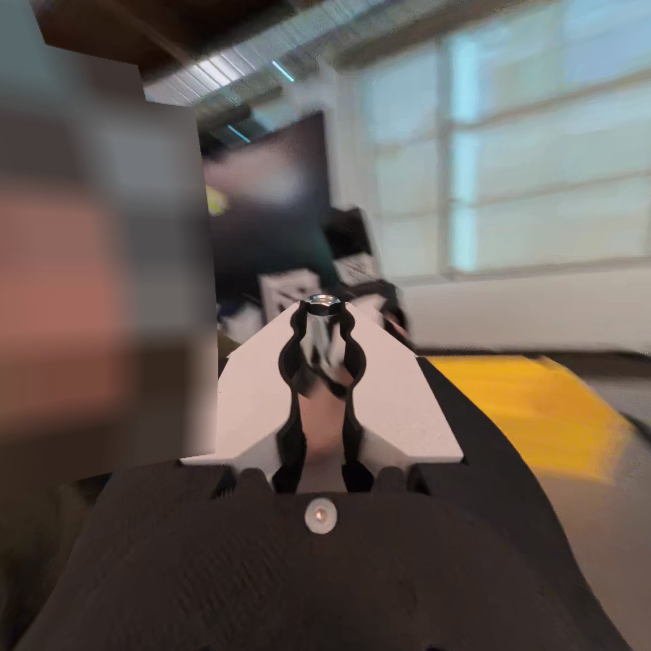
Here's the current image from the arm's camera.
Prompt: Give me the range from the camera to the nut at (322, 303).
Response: approx. 14.0 cm

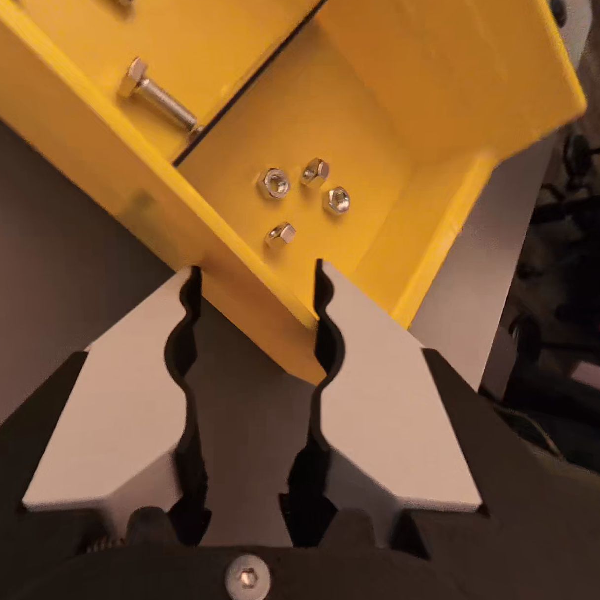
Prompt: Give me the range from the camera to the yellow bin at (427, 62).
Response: approx. 24.6 cm

